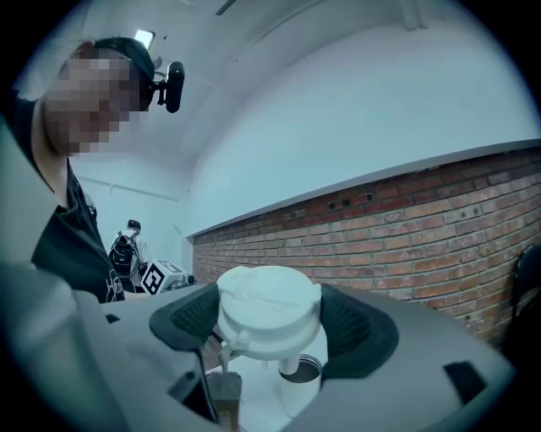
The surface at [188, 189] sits 222.2 cm from the camera.
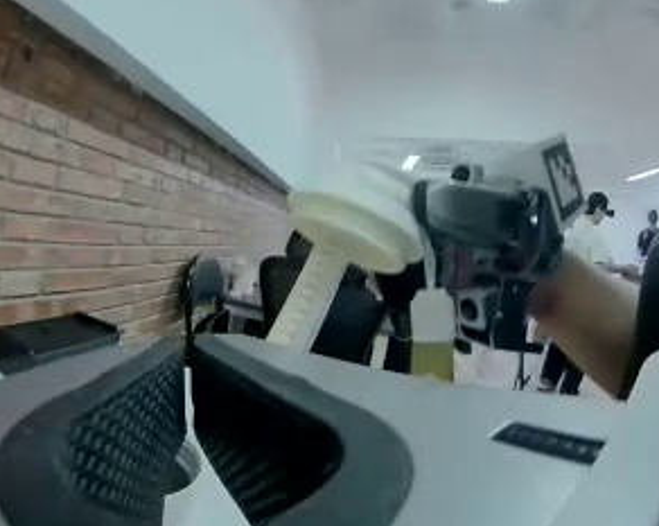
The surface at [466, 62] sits 302.7 cm from the camera.
